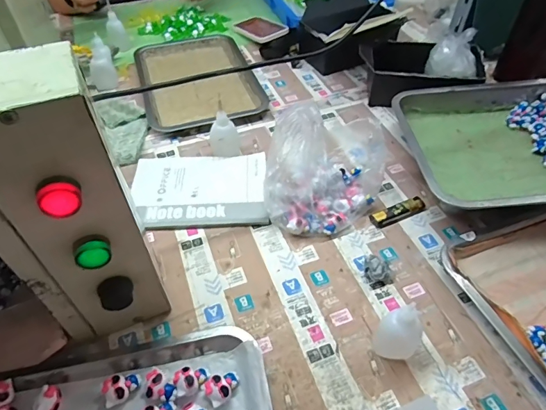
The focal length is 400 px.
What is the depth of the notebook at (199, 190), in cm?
58.4
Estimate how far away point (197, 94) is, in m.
0.783
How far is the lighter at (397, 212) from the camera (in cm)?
55.1
